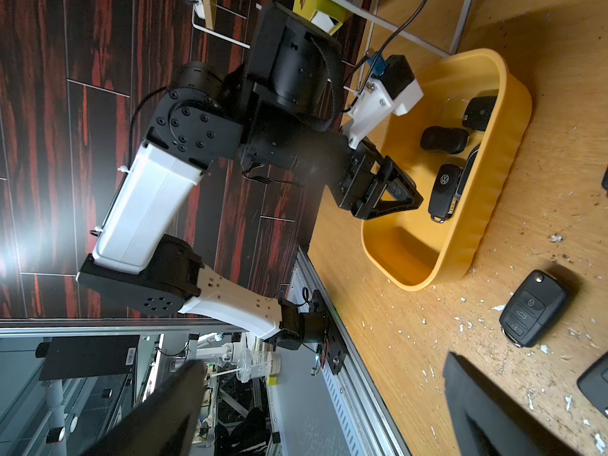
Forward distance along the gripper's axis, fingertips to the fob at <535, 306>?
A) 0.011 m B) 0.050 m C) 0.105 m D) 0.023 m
C
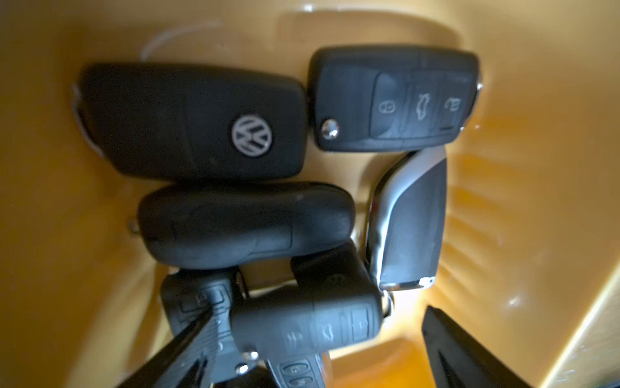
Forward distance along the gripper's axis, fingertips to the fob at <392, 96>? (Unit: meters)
0.017 m
